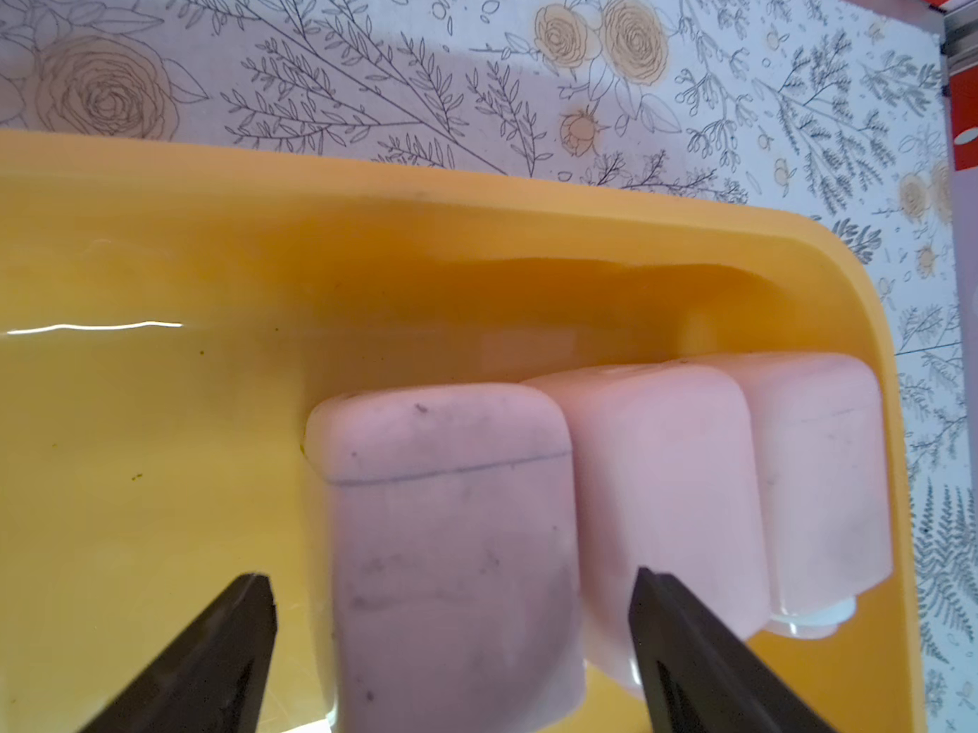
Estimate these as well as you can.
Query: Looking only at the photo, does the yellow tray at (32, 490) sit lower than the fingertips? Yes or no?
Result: No
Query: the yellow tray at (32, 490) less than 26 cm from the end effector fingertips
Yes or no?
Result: Yes
